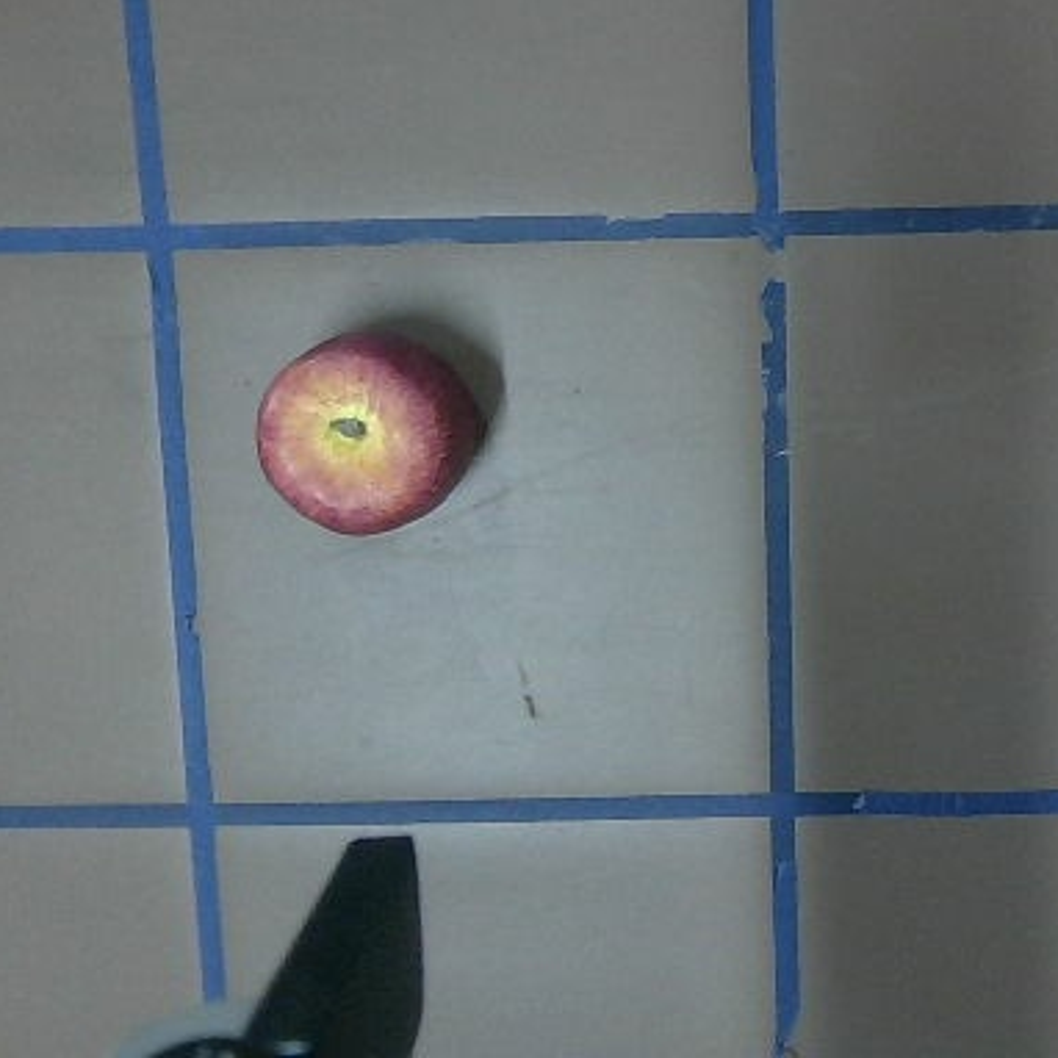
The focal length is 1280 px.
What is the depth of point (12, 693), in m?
0.525
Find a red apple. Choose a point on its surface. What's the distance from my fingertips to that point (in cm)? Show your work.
Where the fingertips would meet: pixel (802, 859), depth ~ 16.0 cm
Red apple: pixel (372, 427), depth ~ 44.9 cm
Forward = object depth - fingertip depth = 44.9 - 16.0 = 28.9 cm
Right of the fingertips ~ -12.8 cm
Down from the fingertips ~ -4.7 cm
Total distance = sqrt(forward**2 + right**2 + down**2) = sqrt(28.9**2 + (-12.8)**2 + (-4.7)**2) = 32.0 cm
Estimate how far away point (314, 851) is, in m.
0.533
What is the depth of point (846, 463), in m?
0.511
